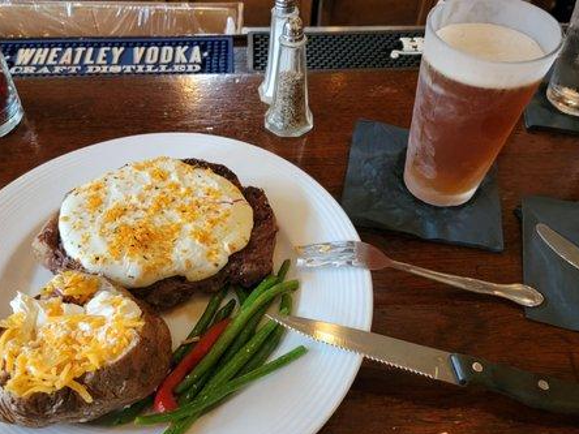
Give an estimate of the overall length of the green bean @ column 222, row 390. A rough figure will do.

4in

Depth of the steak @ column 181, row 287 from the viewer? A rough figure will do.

19in

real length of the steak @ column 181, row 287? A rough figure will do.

6in

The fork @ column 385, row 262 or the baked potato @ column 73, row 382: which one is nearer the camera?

The baked potato

